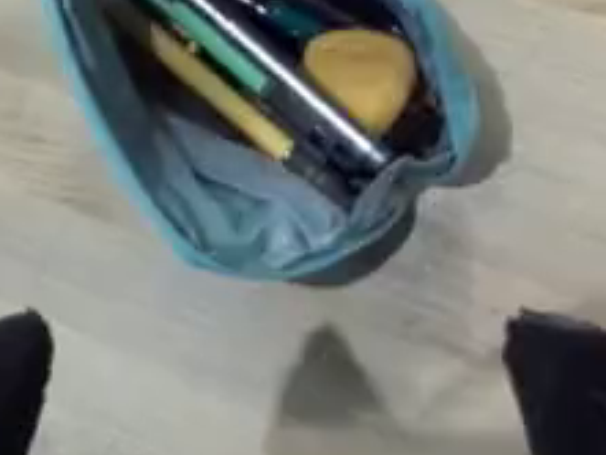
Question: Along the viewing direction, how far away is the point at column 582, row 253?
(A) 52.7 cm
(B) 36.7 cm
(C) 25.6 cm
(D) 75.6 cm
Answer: (B) 36.7 cm

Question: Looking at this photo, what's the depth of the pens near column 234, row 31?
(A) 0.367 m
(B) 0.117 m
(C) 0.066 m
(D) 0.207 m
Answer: (A) 0.367 m

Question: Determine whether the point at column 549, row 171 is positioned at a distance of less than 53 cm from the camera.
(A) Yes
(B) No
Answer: (A) Yes

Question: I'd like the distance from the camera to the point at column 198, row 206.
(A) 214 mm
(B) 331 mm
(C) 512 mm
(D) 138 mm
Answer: (B) 331 mm

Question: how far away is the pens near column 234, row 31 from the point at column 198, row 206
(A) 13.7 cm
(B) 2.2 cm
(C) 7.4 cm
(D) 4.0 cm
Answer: (C) 7.4 cm

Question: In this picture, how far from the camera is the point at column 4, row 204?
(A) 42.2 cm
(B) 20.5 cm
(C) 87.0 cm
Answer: (A) 42.2 cm

